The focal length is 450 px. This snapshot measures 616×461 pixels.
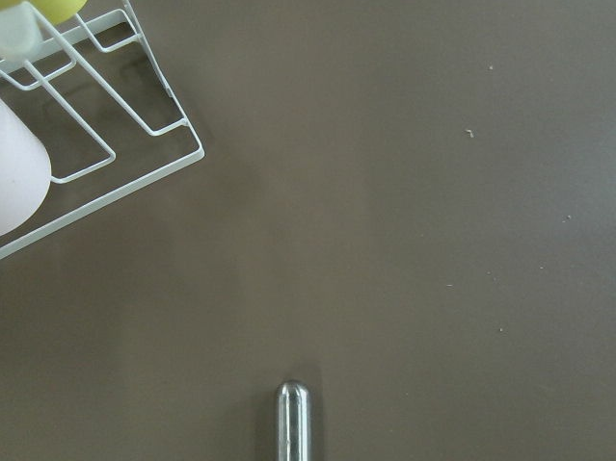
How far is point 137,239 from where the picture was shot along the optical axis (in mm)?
320

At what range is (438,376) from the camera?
32.0 cm

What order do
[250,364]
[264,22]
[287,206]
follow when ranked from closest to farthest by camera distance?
1. [250,364]
2. [287,206]
3. [264,22]

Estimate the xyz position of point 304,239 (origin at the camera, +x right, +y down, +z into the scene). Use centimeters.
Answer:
(-0.3, 0.6, 33.1)

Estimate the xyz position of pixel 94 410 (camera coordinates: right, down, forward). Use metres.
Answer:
(-0.141, 0.119, 0.296)

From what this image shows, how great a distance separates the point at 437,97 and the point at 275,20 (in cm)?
14.5

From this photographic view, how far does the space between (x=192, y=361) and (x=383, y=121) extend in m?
0.229

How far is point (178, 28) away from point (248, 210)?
6.22 inches

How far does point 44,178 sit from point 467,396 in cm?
30.2

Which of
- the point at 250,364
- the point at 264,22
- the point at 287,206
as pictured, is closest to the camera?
the point at 250,364

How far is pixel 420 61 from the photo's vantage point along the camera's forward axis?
368mm

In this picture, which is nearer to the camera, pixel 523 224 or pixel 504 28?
pixel 523 224

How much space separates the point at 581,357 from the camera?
0.332 metres

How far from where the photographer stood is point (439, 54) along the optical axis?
0.371 m

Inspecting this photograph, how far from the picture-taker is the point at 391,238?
13.26 inches

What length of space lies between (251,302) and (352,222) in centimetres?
9.5

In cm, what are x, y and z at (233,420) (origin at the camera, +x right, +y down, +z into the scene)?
(-5.0, 12.8, 30.2)

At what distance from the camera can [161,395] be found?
0.301 m

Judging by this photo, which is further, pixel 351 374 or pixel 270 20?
pixel 270 20

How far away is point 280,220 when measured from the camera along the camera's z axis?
1.089 feet

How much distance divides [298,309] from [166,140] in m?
0.159

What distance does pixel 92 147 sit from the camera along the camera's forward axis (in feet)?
1.079

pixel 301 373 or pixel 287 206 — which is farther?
pixel 287 206
